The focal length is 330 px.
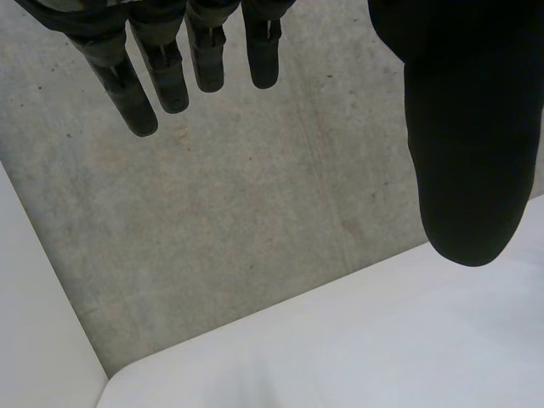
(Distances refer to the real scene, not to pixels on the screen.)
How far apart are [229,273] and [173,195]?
7.87 inches

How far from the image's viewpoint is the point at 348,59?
692 mm

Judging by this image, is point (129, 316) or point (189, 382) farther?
point (129, 316)

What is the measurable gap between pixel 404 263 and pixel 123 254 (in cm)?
58.8

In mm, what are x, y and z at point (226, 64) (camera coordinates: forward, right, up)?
(648, -90, 278)

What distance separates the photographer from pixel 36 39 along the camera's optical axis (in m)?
0.586

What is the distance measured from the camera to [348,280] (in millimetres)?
734

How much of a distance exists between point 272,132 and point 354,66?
0.222 m

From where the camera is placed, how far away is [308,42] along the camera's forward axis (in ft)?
2.206

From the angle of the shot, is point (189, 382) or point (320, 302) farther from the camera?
point (320, 302)

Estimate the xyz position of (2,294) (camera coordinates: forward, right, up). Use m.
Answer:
(0.485, -0.396, -0.129)

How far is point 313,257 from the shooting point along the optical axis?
0.741m

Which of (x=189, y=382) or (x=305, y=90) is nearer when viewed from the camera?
(x=189, y=382)

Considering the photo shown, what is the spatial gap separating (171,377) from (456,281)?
21.32 inches

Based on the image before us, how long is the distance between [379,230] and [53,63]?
731mm

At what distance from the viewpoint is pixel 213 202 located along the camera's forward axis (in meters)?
0.683

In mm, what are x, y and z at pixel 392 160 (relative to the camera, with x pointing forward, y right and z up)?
(743, 267, 104)

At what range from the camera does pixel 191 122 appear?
2.142ft

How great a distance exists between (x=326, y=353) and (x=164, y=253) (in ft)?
1.214

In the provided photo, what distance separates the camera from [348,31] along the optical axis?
68.4 cm

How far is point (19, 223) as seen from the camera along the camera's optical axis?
583 millimetres
